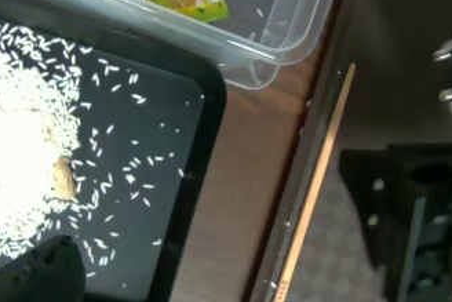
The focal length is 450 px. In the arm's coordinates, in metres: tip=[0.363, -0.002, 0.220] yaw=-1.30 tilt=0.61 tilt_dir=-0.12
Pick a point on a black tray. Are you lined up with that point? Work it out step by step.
Black tray: pixel (172, 124)
Spot straight below the gripper: (178, 177)
Error right in the picture ≈ -0.004 m
Error up in the picture ≈ 0.037 m
Picture right, in the arm's axes = (cos(yaw), sin(yaw)) = (cos(-1.30), sin(-1.30)) = (0.267, -0.964)
Picture up, in the arm's axes = (-sin(yaw), cos(yaw)) = (0.964, 0.267)
Move = error right · picture right + error up · picture up = -0.004 · (0.267, -0.964) + 0.037 · (0.964, 0.267) = (0.035, 0.014) m
New position = tip + move = (0.363, -0.002) + (0.035, 0.014) = (0.398, 0.012) m
Distance to move = √(0.035² + 0.014²) = 0.038 m
Lined up (within 0.02 m)? 0.038 ≥ 0.02, so no
